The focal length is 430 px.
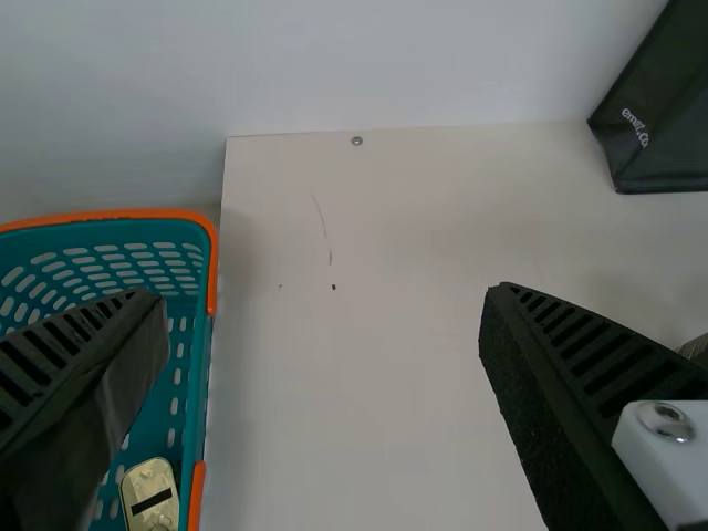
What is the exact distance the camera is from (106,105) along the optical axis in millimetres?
499

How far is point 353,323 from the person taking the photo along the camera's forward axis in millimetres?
452

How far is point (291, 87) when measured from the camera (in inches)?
19.82

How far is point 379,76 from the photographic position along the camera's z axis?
0.502 metres

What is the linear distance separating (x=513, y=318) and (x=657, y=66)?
51.3cm

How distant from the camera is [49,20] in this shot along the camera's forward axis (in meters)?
0.410

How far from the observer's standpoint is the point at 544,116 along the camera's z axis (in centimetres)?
57.9

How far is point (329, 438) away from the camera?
40.0 cm

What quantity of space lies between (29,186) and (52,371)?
0.671 meters

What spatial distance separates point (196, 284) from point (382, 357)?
0.277 metres

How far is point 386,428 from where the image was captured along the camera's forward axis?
0.405m

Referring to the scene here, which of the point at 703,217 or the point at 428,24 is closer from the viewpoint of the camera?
the point at 428,24

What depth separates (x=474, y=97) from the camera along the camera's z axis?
0.541 m

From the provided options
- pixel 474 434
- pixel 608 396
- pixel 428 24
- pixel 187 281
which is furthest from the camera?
pixel 187 281

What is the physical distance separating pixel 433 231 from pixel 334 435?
0.248 metres

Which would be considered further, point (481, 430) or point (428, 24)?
point (428, 24)

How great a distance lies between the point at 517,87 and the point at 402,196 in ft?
0.652

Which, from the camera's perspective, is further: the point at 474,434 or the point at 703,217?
the point at 703,217

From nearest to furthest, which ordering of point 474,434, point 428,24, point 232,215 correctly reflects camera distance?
point 474,434 → point 428,24 → point 232,215

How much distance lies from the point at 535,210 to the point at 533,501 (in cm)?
31.4

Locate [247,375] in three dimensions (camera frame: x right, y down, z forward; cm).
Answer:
(-10.6, 11.5, 42.6)

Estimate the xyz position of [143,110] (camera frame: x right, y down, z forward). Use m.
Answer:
(-0.251, -0.177, 0.511)

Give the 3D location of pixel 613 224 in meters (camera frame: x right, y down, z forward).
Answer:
(0.312, -0.042, 0.515)
